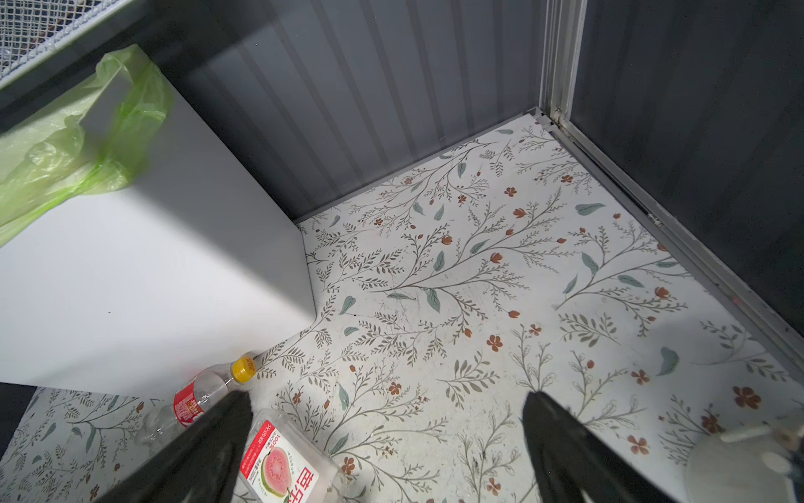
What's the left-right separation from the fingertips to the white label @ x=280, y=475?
left: 10.6 cm

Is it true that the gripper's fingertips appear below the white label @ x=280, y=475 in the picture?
no

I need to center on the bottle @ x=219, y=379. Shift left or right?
left

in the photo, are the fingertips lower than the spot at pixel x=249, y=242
yes

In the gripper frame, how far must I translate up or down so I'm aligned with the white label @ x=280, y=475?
down: 23.9 cm

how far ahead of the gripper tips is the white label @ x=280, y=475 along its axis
around 9.7 cm

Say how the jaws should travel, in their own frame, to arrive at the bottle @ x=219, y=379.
left: 22.9 cm, then down: 24.3 cm, then forward: 21.0 cm

